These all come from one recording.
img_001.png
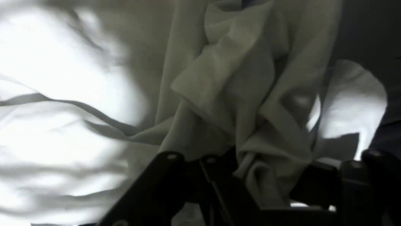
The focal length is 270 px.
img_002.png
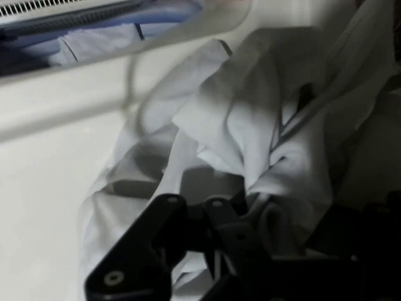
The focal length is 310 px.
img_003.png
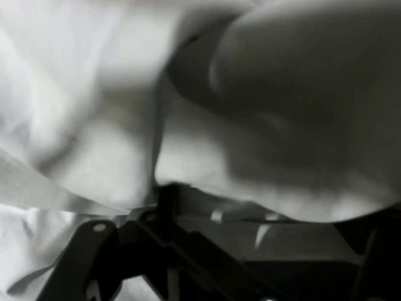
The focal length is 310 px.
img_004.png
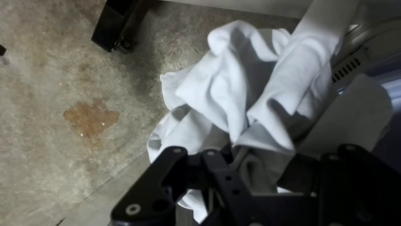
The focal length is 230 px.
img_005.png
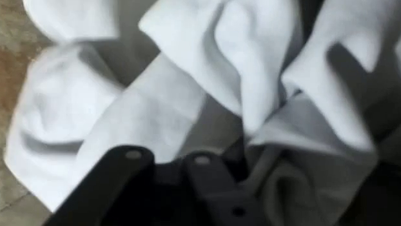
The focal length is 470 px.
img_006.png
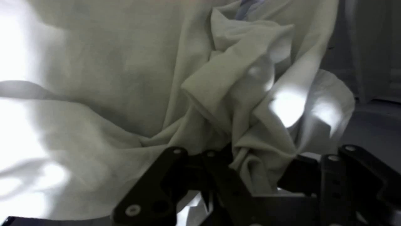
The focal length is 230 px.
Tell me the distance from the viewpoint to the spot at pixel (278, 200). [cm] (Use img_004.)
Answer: 8.9
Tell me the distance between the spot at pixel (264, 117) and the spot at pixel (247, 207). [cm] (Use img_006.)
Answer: 5.5
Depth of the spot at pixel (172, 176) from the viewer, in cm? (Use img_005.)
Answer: 12.2
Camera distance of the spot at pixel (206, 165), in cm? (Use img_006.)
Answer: 10.8
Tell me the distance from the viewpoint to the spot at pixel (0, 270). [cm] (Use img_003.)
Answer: 15.0
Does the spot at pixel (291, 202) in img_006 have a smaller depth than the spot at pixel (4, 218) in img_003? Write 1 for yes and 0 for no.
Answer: 1
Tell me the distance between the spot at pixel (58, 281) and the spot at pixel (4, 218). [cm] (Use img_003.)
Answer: 9.4
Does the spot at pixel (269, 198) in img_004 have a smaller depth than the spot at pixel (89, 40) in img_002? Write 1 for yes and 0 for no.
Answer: 1
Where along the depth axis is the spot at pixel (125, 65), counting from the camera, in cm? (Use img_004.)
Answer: 90.8
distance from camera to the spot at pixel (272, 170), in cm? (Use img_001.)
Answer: 12.0
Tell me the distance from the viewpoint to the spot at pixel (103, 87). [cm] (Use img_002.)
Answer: 27.8
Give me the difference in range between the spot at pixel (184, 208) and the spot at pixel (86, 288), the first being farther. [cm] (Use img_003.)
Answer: 5.0
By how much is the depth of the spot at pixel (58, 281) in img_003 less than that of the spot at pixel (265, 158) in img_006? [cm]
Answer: 4.0
